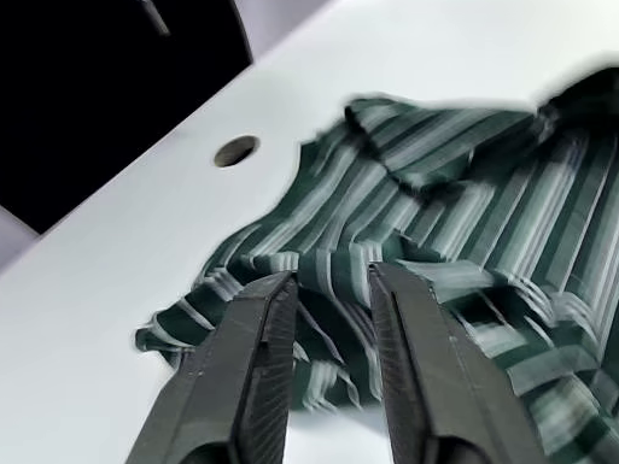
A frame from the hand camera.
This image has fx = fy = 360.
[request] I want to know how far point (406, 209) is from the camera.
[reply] 26.1 cm
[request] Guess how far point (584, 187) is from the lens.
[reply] 23.3 cm
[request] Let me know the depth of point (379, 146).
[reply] 30.6 cm
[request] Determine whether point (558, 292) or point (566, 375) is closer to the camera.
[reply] point (566, 375)
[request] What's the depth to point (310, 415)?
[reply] 18.1 cm
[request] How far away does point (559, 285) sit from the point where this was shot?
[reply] 19.0 cm
